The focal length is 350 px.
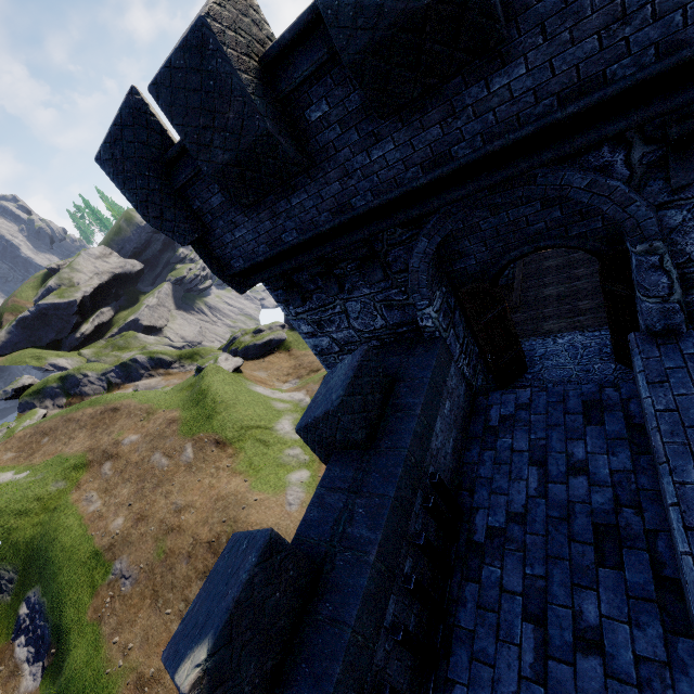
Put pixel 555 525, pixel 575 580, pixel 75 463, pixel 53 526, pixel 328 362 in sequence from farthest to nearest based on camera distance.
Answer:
pixel 75 463, pixel 53 526, pixel 328 362, pixel 555 525, pixel 575 580

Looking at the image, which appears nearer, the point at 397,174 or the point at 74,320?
the point at 397,174

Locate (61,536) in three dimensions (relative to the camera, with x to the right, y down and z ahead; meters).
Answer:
(-20.02, 13.26, 24.31)

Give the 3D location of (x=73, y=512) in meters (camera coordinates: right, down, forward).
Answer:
(-20.40, 12.32, 25.86)

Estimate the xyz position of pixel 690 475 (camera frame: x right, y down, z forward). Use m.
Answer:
(3.49, 1.31, 3.53)

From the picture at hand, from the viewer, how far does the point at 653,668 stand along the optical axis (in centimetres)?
339

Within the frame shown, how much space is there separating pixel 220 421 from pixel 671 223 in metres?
29.0

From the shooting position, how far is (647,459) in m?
4.74

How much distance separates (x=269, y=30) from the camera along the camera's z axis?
14.8 feet

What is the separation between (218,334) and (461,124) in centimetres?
8102

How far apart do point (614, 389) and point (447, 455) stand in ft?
9.79

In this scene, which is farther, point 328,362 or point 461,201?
point 328,362

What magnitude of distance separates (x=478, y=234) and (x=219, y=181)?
433cm

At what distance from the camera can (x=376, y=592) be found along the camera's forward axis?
3812mm

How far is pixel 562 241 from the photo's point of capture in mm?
5555

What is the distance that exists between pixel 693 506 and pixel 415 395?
3228mm

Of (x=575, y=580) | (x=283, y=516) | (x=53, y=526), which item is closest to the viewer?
(x=575, y=580)

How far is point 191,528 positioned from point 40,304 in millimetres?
57655

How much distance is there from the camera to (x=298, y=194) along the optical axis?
5238mm

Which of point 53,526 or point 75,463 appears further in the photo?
point 75,463

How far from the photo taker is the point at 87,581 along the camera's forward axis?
70.6 feet

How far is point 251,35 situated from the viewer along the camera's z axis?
4234mm

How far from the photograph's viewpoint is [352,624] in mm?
3461
